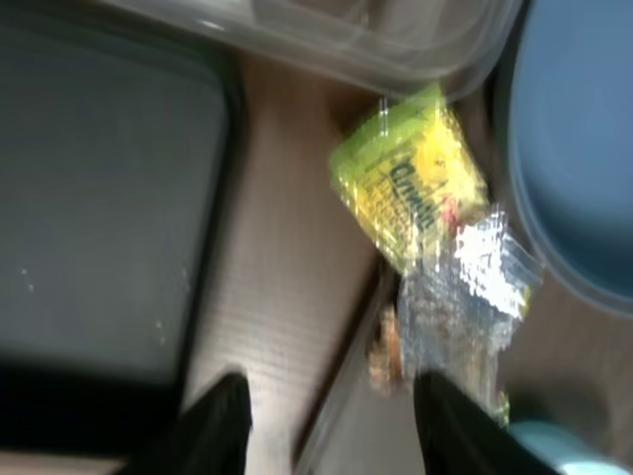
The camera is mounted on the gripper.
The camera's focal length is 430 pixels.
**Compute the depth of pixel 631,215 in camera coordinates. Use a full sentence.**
Pixel 631,215 is at a depth of 22.9 cm.

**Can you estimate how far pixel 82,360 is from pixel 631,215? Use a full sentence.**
Pixel 631,215 and pixel 82,360 are 30.2 cm apart.

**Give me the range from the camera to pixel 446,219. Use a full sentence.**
Seen from the camera, pixel 446,219 lies at a depth of 19.5 cm.

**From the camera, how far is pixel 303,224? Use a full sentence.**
The range from the camera to pixel 303,224 is 21.3 cm.

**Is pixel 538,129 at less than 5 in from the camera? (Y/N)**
N

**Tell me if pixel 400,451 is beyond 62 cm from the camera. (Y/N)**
N

